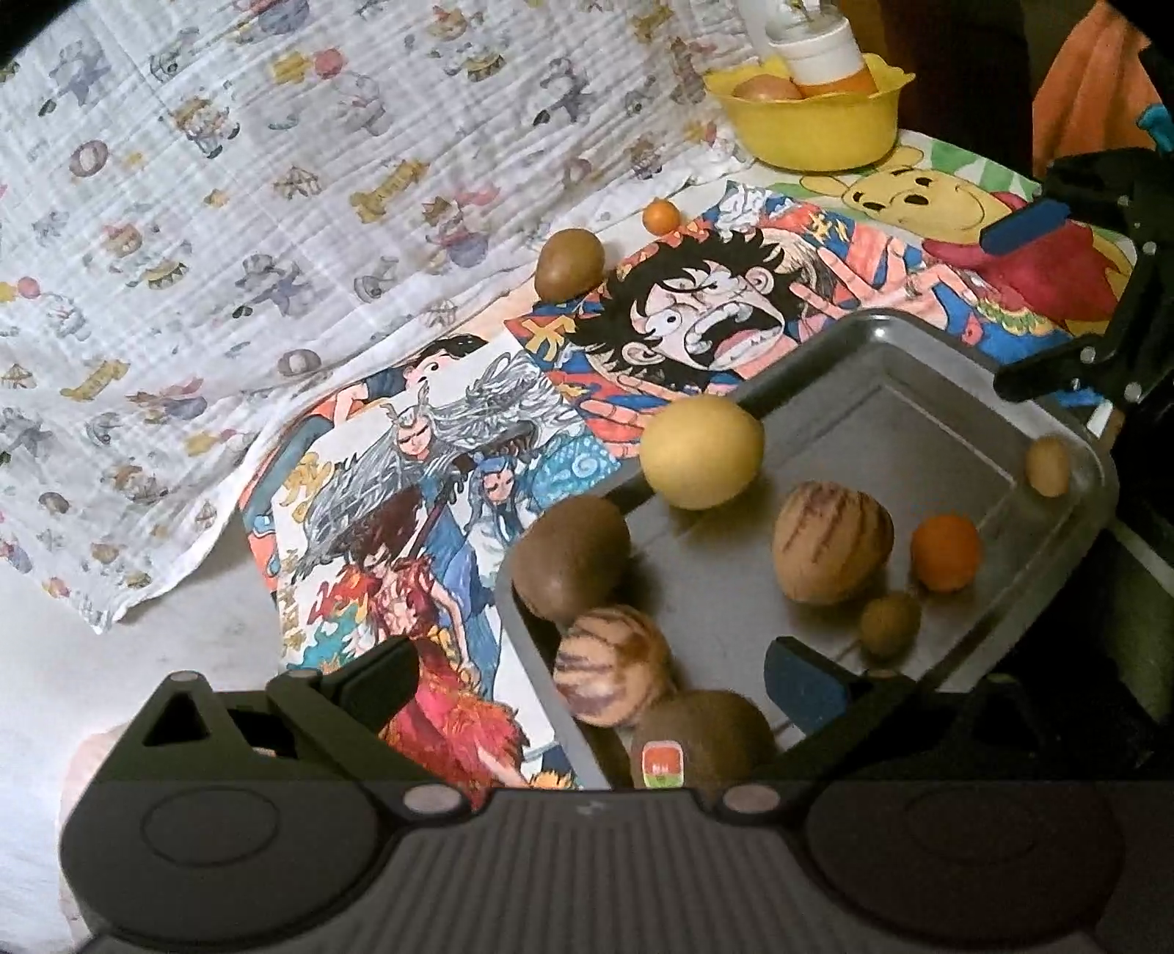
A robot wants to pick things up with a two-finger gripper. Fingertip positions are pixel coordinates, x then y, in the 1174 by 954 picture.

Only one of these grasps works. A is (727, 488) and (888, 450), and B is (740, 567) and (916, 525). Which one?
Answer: B

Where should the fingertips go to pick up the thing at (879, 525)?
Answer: [[751, 561], [914, 563]]

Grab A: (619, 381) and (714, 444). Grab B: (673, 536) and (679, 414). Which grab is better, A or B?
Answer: B

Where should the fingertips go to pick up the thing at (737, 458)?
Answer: [[638, 476], [777, 443]]

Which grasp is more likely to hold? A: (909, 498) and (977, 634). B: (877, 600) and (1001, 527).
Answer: A

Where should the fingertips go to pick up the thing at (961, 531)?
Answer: [[920, 514], [964, 616]]

